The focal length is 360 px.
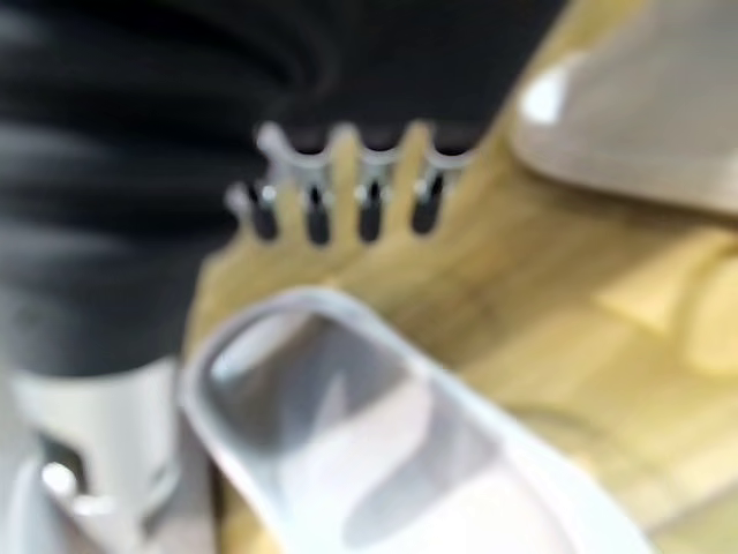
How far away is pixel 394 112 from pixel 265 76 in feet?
0.103

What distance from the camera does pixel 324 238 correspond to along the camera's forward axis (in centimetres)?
17.7

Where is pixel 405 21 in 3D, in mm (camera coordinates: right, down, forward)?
(10, -51, 68)

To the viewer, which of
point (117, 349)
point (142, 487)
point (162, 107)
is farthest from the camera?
point (142, 487)

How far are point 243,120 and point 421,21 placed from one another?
3.9 cm

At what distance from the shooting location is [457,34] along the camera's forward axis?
0.218 feet

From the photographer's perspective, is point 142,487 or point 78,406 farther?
point 142,487

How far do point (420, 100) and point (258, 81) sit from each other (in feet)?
0.118

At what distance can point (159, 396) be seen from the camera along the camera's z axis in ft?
0.343

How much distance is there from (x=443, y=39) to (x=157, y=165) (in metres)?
0.056

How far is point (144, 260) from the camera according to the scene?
2.76 inches

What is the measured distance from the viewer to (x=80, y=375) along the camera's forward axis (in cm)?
8.7

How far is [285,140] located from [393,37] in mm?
71

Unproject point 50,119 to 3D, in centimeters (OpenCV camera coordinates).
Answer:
(-4.4, -2.6, 5.4)

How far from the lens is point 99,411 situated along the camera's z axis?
97mm

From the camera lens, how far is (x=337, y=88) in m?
0.071

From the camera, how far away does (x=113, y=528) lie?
0.160 meters

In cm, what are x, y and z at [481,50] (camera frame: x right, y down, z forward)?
(2.5, -4.7, 7.0)

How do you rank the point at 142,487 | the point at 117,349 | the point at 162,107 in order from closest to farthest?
the point at 162,107
the point at 117,349
the point at 142,487

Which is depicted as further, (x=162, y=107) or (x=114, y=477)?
(x=114, y=477)

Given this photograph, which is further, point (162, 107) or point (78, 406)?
point (78, 406)

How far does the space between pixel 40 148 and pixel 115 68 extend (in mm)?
18

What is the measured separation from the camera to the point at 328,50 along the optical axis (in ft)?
0.205
